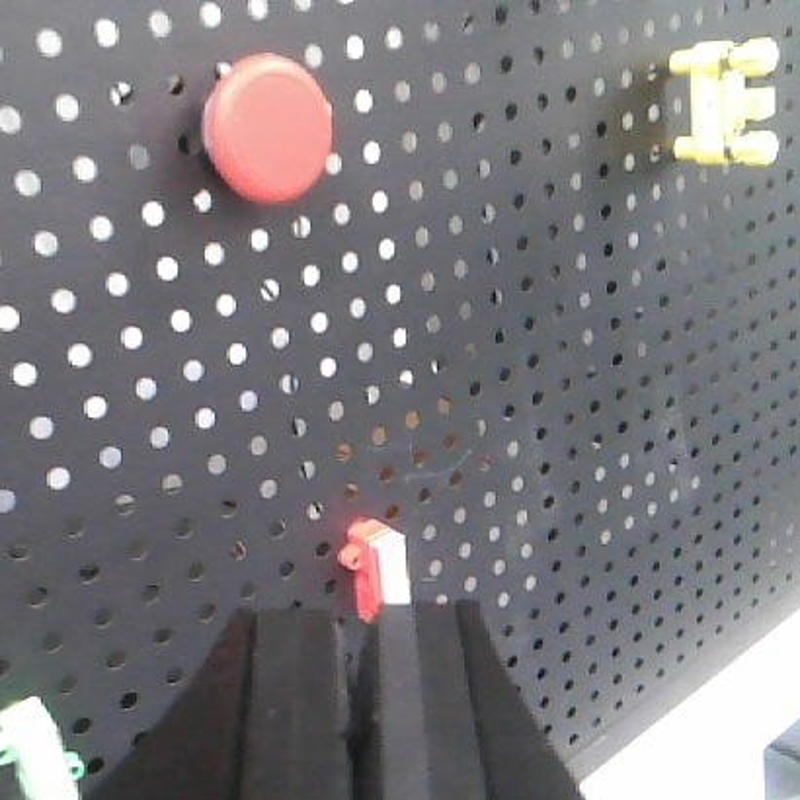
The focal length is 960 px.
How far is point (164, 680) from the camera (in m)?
0.309
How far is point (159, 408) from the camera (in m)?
0.285
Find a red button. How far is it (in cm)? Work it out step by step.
Position in the image: (266, 125)
Edges: (219, 79), (318, 178)
Span in the image = sqrt((318 - 219)^2 + (178 - 79)^2) = 140 px
Physical span: about 3.7 cm
Depth = focal length * physical span / span in the image = 960 * 3.7 / 140 = 25.4 cm
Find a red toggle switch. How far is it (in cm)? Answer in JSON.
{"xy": [375, 564], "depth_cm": 32.9}
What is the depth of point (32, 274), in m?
0.257
